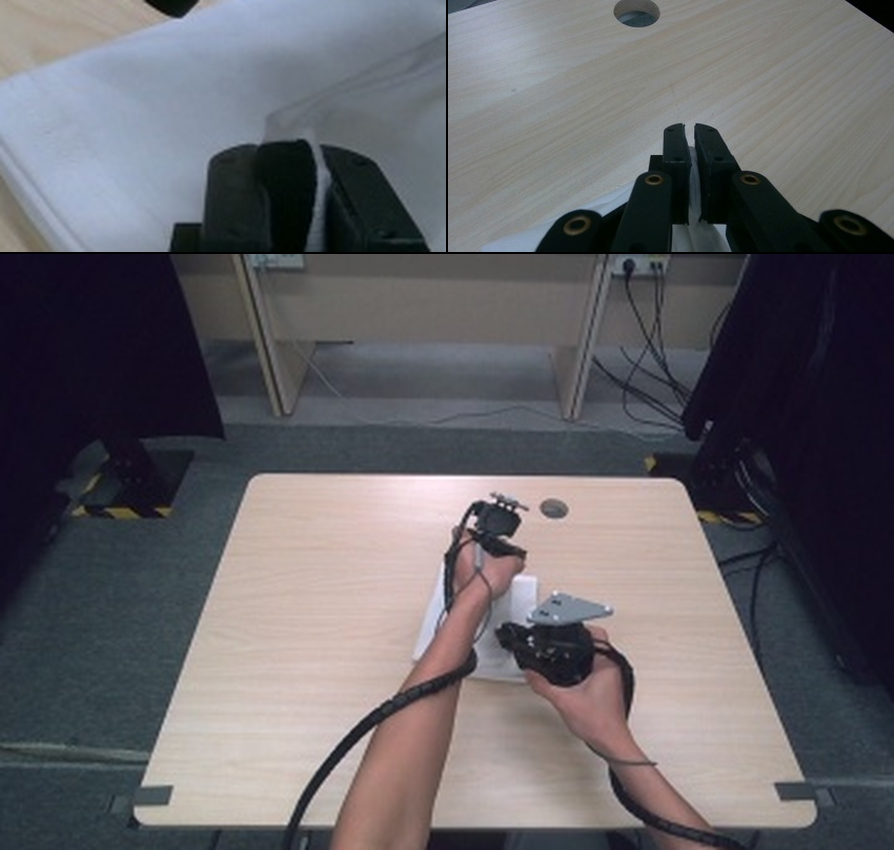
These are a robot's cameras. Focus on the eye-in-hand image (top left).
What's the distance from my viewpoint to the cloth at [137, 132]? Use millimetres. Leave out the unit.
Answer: 200
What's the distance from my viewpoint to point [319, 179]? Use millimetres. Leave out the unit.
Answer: 96
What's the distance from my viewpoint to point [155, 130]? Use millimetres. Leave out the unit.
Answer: 200
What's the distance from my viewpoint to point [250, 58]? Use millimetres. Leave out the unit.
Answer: 222
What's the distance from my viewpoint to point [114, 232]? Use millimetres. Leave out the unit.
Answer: 175
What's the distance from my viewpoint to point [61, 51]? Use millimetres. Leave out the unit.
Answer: 239
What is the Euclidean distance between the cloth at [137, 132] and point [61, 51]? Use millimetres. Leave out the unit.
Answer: 64
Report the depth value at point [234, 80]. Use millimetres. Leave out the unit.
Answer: 215
